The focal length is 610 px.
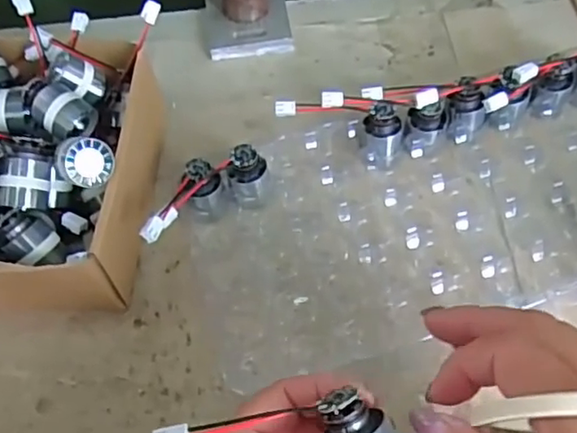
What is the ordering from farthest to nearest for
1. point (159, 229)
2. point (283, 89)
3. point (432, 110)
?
1. point (283, 89)
2. point (432, 110)
3. point (159, 229)

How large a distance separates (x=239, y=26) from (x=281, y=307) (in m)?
0.27

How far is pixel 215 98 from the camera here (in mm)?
495

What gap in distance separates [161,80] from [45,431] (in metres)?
0.28

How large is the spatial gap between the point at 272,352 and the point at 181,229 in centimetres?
10.6

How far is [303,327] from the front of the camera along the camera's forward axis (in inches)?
14.93

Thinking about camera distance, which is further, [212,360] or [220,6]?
[220,6]

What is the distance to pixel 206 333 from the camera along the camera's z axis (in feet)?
1.25

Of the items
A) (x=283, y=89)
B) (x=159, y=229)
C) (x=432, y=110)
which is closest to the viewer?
(x=159, y=229)

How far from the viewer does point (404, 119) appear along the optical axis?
435 millimetres

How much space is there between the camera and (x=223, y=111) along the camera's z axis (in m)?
0.49

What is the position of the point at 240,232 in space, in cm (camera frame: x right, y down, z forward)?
(-3.2, 1.1, 40.7)

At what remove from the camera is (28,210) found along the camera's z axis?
36.3 centimetres

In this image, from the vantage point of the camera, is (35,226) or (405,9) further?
(405,9)

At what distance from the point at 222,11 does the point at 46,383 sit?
339 mm

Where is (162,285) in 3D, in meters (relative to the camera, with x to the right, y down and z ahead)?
(-0.084, 0.046, 0.404)

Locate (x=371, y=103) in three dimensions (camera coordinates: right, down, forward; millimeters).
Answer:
(56, -76, 421)

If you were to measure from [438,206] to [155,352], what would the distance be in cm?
21.1

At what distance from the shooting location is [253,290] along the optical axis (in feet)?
1.28

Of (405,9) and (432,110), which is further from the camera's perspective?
(405,9)

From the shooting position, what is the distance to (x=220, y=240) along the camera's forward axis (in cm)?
41.2

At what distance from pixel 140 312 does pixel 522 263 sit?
24.7cm

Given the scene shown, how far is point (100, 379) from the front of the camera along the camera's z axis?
0.37 metres
